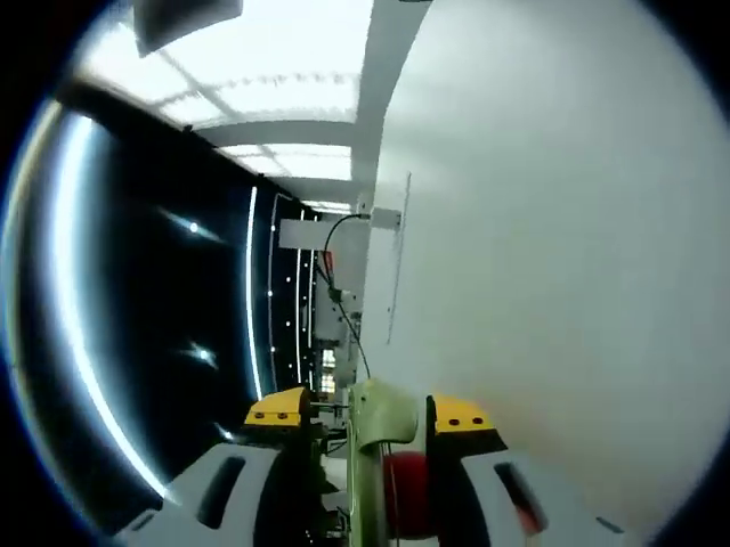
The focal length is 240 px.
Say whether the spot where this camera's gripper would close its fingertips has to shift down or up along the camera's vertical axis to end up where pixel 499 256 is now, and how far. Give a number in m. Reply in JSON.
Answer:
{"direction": "up", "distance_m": 0.069}

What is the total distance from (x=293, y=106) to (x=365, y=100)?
2.102 ft

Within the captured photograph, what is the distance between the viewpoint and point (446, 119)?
208 millimetres

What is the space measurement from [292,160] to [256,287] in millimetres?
2630

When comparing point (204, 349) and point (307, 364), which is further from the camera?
point (307, 364)

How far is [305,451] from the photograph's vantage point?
6.4 cm

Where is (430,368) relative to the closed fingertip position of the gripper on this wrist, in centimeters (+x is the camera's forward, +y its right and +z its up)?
(8.9, 3.8, -3.0)

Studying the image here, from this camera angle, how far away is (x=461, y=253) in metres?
0.18

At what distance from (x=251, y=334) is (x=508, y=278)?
4701 mm

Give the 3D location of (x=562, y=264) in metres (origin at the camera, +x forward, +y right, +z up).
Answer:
(0.078, 0.075, 0.006)

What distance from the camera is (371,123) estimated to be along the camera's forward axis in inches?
73.64

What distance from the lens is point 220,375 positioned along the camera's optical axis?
9.944 feet

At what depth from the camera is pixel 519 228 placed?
0.11 m

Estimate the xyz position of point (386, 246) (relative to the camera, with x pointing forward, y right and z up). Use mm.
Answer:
(555, 16, 77)

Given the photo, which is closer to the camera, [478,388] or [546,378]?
[546,378]

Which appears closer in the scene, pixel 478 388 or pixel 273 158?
pixel 478 388

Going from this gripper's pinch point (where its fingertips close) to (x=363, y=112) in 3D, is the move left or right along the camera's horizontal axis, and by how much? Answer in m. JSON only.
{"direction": "left", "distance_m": 0.144}

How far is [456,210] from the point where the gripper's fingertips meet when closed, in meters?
0.14

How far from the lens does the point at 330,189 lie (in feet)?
15.05

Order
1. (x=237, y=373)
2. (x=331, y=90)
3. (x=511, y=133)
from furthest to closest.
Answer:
(x=237, y=373) > (x=331, y=90) > (x=511, y=133)

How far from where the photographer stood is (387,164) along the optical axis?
659 millimetres

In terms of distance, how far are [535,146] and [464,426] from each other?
13.0 centimetres

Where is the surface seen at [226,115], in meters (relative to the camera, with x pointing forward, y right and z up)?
(1.585, -1.486, 1.602)

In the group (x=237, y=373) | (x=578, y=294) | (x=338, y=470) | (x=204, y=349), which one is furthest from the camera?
(x=237, y=373)

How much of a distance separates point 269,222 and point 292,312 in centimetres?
224.5

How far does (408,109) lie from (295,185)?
15.657 ft

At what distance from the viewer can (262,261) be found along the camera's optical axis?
15.341 feet
